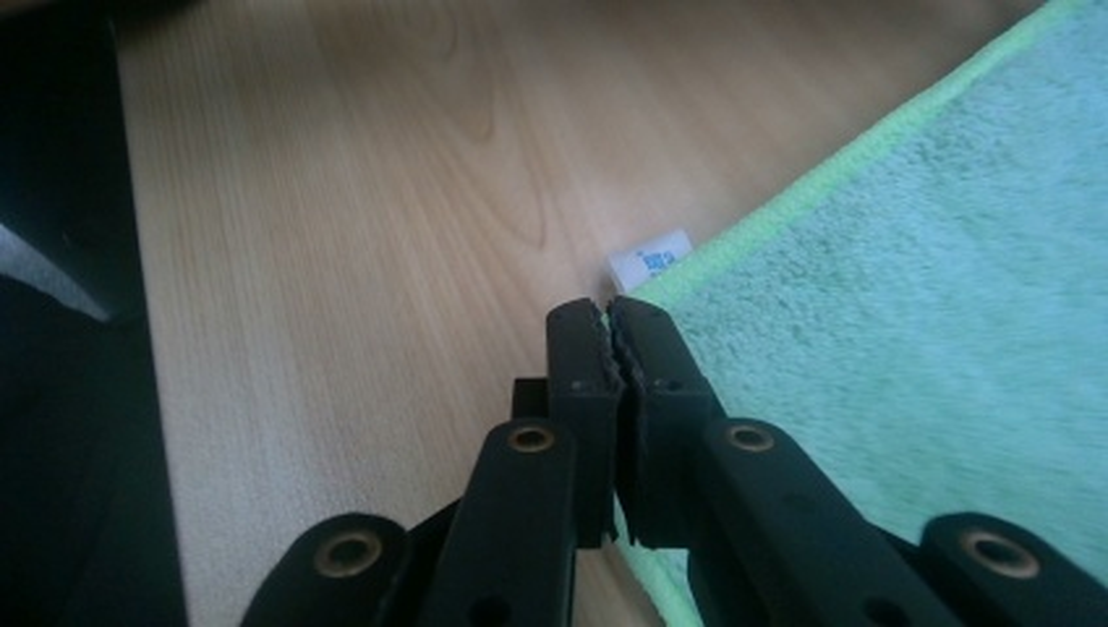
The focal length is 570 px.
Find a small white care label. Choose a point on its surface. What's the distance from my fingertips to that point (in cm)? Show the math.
Where the fingertips would meet: at (598, 346), depth ≈ 11.2 cm
Small white care label: at (636, 265), depth ≈ 14.7 cm
Ahead = object depth - fingertip depth = 14.7 - 11.2 = 3.5 cm
Right of the fingertips ≈ 1.3 cm
Down from the fingertips ≈ -1.9 cm
Distance = √(ahead² + right² + down²) = √(3.5² + 1.3² + (-1.9)²) = 4.2 cm
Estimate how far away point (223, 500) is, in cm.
12.5
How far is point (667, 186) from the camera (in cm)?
15.8
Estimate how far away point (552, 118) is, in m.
0.17
